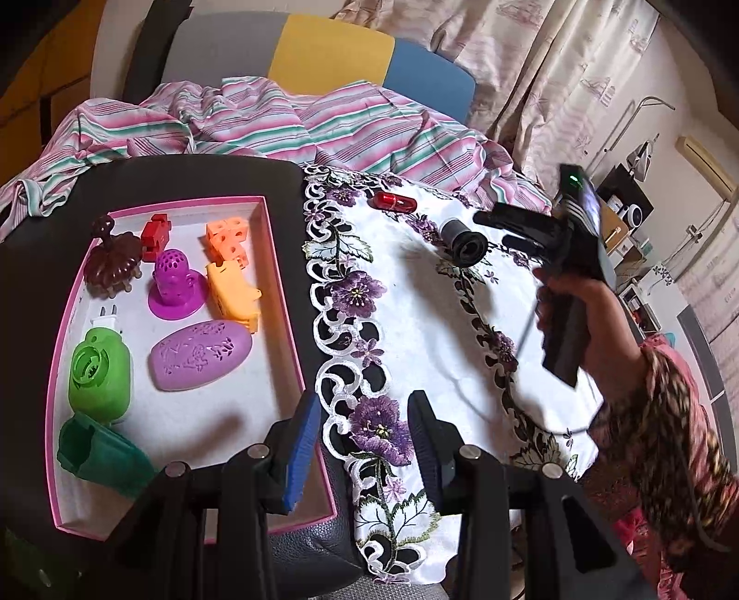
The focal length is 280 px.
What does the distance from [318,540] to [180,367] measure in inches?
5.65

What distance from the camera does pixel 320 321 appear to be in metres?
0.25

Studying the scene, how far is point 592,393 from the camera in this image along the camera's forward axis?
0.33 m

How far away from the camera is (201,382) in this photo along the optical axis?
0.530 feet

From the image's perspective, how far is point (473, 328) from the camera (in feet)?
1.02

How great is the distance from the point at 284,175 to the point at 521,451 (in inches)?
18.83

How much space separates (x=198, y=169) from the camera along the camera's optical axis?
331 mm

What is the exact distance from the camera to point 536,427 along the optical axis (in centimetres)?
25.3

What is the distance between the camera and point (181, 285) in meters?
0.19

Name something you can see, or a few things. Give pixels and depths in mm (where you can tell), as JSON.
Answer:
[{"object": "black seat", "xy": [185, 180], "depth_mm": 309}, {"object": "magenta dome", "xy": [176, 286], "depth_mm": 183}, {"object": "pink-rimmed tray", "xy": [282, 286]}, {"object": "white embroidered cloth", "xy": [416, 314], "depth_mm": 287}, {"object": "green plug-in", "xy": [99, 372]}, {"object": "striped cloth", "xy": [277, 125], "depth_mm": 506}]

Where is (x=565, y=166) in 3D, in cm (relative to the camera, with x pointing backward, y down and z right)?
(-20.2, -16.0, 20.7)

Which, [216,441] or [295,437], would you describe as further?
[216,441]

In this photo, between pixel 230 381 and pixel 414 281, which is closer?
pixel 230 381

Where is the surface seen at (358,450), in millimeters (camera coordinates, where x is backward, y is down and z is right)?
(-189, 91, -4)

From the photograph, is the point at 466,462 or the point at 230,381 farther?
the point at 230,381

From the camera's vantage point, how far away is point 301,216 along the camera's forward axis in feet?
1.09

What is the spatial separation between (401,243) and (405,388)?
20.4cm

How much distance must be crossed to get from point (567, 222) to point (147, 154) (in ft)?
2.21
